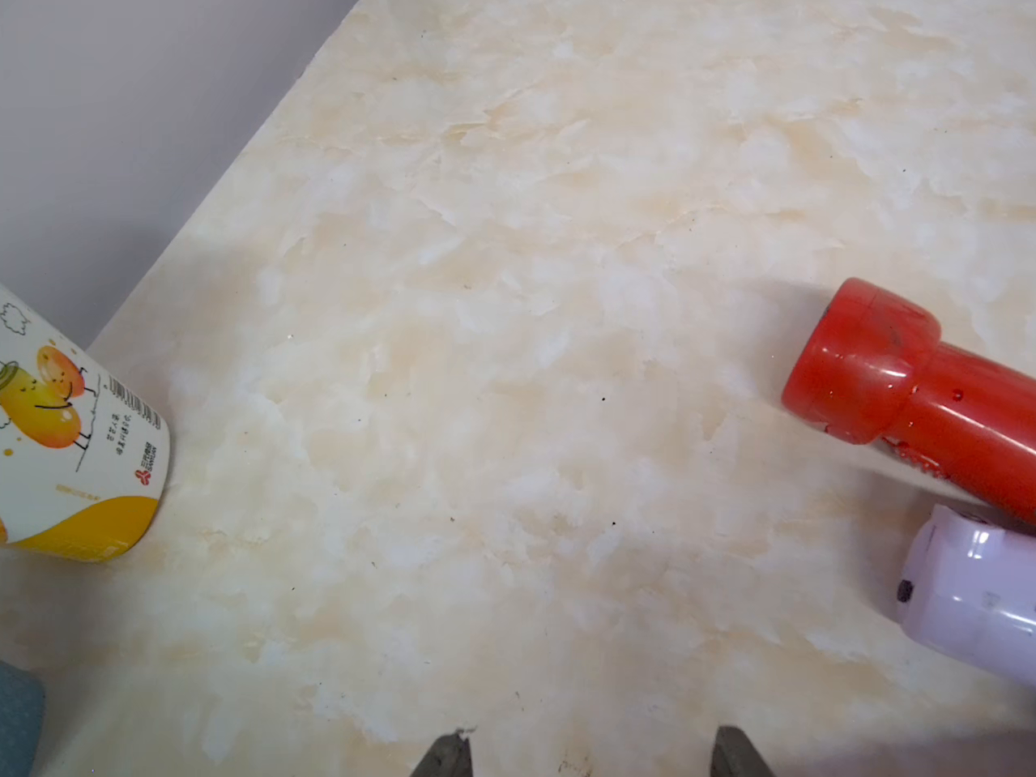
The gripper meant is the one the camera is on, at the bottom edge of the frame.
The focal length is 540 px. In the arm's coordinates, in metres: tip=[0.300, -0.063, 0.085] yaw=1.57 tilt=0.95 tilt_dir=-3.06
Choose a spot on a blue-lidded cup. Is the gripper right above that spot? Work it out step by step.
Blue-lidded cup: at (8, 430)
Spot straight below the gripper: (609, 764)
Error right in the image: about -0.176 m
Error up in the image: about 0.085 m
Image right, in the arm's axes = (cos(yaw), sin(yaw)) = (cos(1.57), sin(1.57)) = (0.001, 1.000)
Image up, in the arm's axes = (-sin(yaw), cos(yaw)) = (-1.000, 0.001)
Move = error right * image right + error up * image up = -0.176 * (0.001, 1.000) + 0.085 * (-1.000, 0.001) = (-0.085, -0.176) m
Target = tip + move = (0.300, -0.063) + (-0.085, -0.176) = (0.215, -0.239) m
Distance to move = sqrt((-0.085)^2 + (-0.176)^2) = 0.195 m
Lined up (within 0.02 m)? 0.195 >= 0.02, so no
